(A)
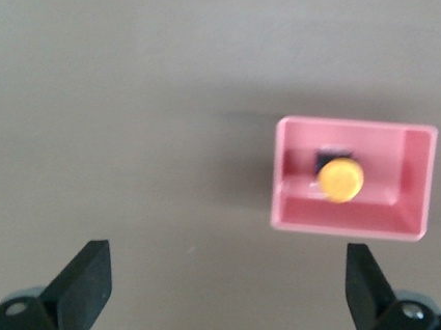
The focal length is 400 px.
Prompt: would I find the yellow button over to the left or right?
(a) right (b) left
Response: (a)

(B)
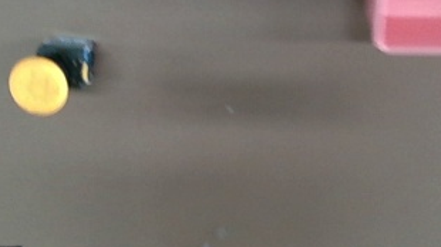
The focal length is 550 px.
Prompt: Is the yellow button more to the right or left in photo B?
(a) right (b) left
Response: (b)

